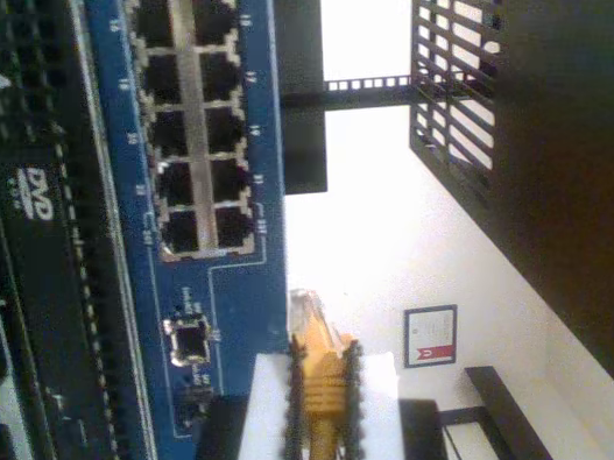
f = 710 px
Checking the port block at [196, 114] against the surface at [461, 313], the farther from the camera turns out to be the surface at [461, 313].
From the lens, the single separate port at [189, 341] is about 8.4 inches away.
The real-world distance between the surface at [50, 189] and the single separate port at [189, 341] is approximately 2.5 inches.
The estimated depth of the surface at [94, 26] from the camera is 6.8 inches.
Measured in 3D, the distance from the port block at [196, 114] to the surface at [94, 26] is 1.3 inches.
From the lens, the surface at [484, 23] is about 17.6 inches away.
The z-distance from the camera to the surface at [19, 34] is 6.4 inches.
Of the surface at [50, 189] and the surface at [481, 250], nearest the camera position is the surface at [50, 189].
